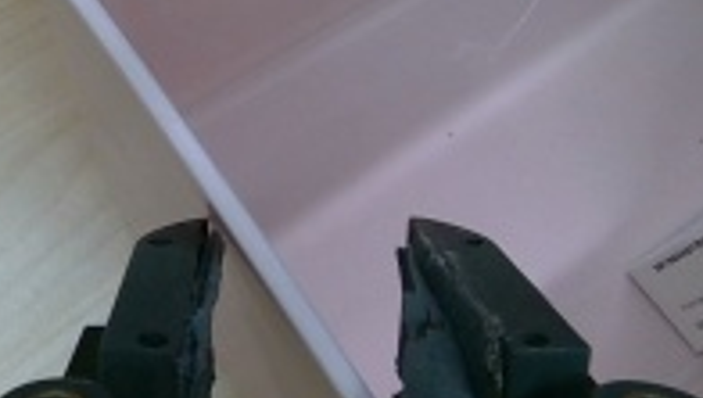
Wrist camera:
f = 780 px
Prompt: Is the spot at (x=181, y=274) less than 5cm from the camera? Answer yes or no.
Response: No.

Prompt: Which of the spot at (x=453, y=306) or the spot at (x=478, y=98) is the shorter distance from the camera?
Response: The spot at (x=453, y=306).

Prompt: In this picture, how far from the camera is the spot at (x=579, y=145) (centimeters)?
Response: 24.5cm.

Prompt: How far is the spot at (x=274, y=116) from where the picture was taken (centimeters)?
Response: 23.1cm.

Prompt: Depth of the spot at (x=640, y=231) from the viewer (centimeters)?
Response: 23.8cm.

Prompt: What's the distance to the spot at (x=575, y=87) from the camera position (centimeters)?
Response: 25.2cm.

